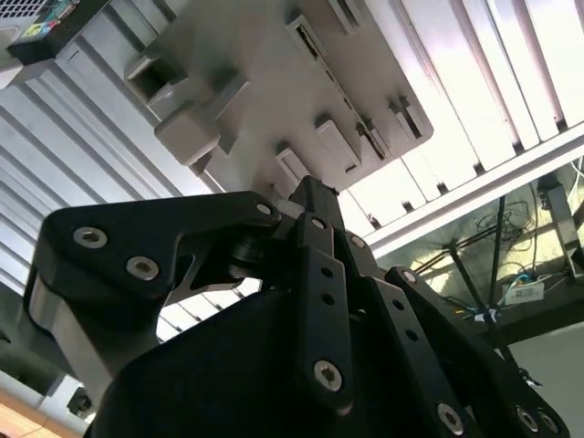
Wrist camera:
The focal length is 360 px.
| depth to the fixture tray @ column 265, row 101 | 332 millimeters |
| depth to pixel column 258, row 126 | 345 millimeters |
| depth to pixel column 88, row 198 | 404 millimeters |
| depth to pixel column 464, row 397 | 93 millimeters |
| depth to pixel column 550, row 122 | 338 millimeters |
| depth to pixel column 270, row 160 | 362 millimeters |
